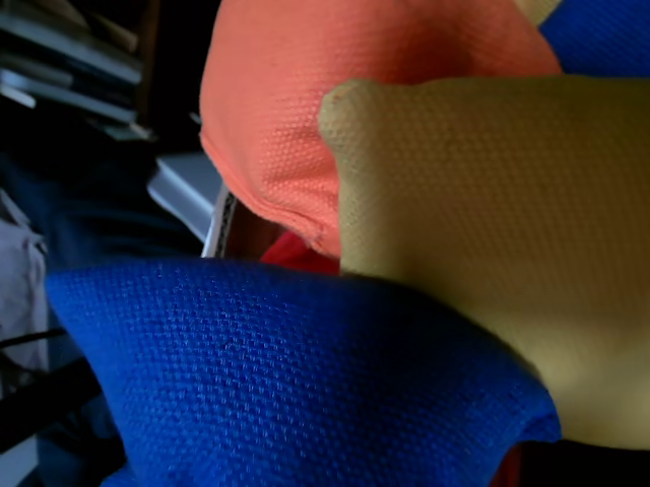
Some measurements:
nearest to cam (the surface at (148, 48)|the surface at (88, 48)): surface at (88, 48)
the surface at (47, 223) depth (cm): 61.2
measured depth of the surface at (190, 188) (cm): 66.3
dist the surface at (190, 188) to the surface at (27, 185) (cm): 28.5
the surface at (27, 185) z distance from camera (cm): 63.3
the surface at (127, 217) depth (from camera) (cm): 61.2
